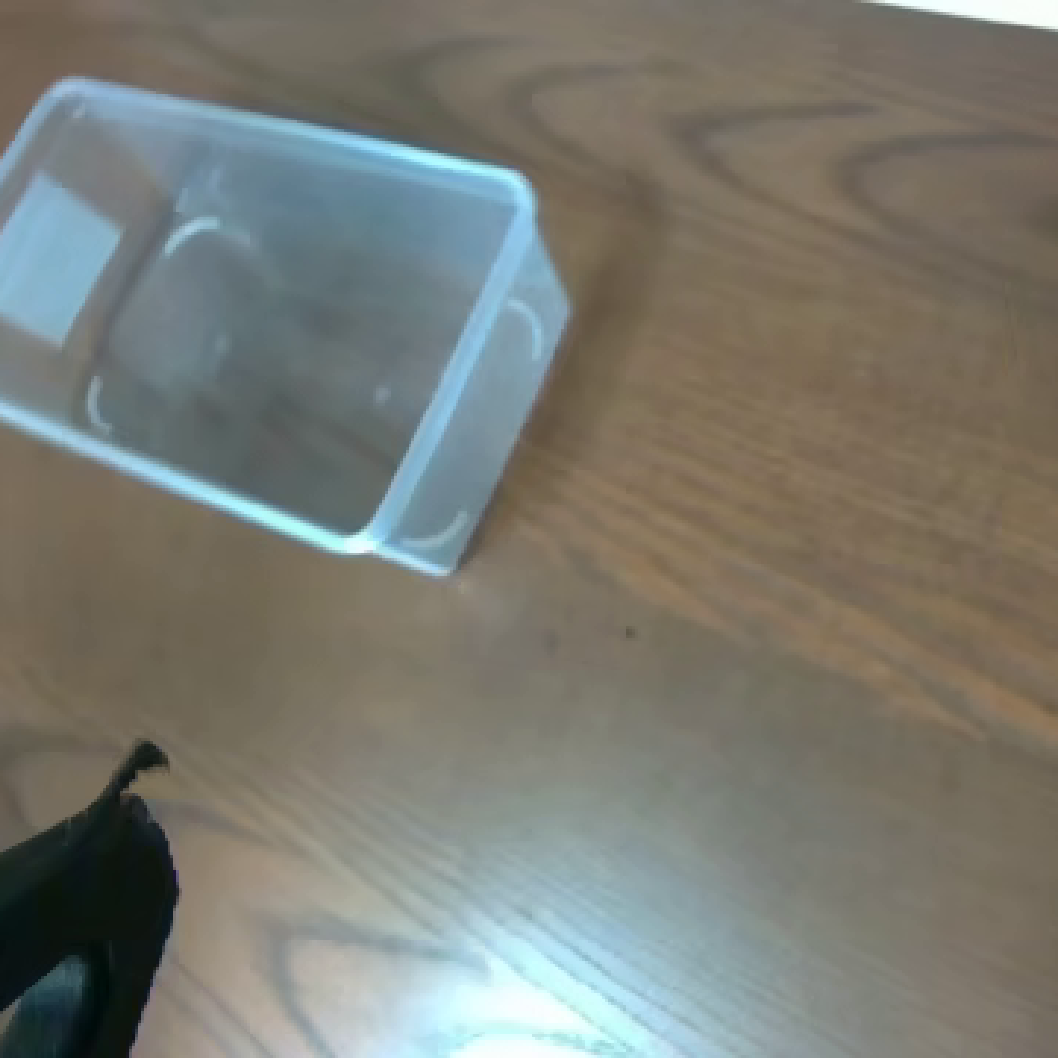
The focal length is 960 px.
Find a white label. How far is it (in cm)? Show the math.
Location: (54, 248)
Opposite edges: (11, 324), (81, 201)
Apparent size = √((81 − 11)² + (324 − 201)²) = 142 px
Actual size ≈ 7.9 cm
Depth = focal length × actual size / apparent size = 960 × 7.9 / 142 = 53.4 cm
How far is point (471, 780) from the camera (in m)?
0.451
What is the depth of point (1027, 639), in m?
0.406
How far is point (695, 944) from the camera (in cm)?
40.6
